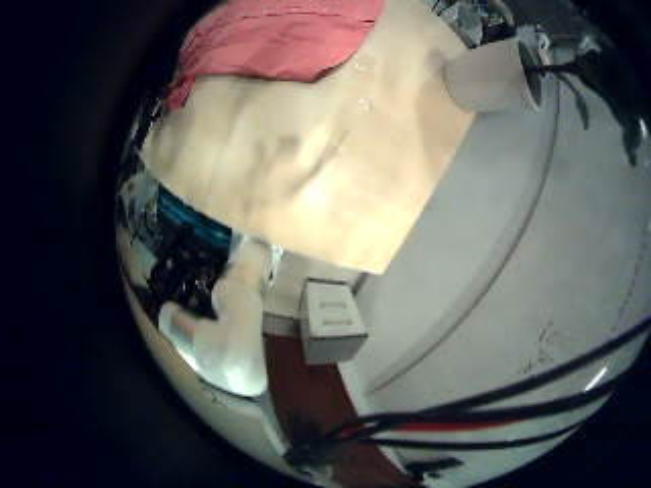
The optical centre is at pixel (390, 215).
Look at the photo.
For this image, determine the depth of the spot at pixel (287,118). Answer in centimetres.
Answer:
approximately 21.2 centimetres
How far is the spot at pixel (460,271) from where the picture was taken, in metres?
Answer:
approximately 0.696 metres
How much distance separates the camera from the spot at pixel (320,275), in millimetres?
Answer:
approximately 1162 millimetres
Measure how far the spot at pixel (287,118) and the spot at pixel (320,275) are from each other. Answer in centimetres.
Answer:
approximately 123.9 centimetres
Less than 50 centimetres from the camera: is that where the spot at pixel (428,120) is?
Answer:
yes
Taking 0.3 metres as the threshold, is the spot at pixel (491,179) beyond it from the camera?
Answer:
yes
